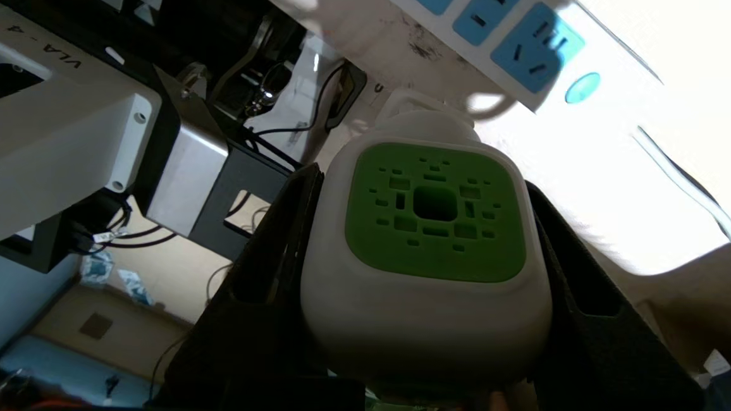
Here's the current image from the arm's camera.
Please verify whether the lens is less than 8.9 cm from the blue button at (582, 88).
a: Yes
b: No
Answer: b: No
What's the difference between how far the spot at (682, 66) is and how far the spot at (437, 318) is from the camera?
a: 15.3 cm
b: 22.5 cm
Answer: a: 15.3 cm
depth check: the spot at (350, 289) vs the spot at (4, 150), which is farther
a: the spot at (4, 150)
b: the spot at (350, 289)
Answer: a: the spot at (4, 150)
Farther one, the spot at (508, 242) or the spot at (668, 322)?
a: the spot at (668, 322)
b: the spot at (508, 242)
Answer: a: the spot at (668, 322)
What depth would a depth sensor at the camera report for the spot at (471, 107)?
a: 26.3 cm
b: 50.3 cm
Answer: a: 26.3 cm
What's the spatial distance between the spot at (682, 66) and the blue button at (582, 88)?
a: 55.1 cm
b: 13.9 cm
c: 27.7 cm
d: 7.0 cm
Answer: d: 7.0 cm
